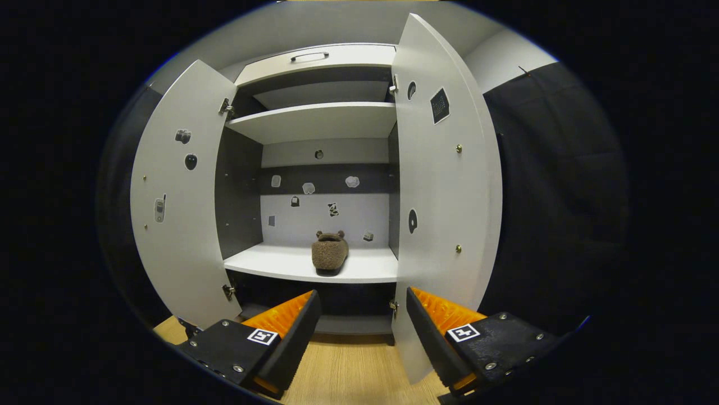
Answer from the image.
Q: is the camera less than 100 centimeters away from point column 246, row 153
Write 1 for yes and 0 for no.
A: 1
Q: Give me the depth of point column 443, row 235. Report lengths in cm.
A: ~18.0 centimeters
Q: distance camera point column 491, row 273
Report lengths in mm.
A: ~109 millimeters
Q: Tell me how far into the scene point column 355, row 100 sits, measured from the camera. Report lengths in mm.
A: ~590 millimeters
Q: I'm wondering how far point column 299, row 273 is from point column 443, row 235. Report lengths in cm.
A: ~36.1 centimeters
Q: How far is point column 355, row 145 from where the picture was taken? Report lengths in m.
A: ~0.648 meters
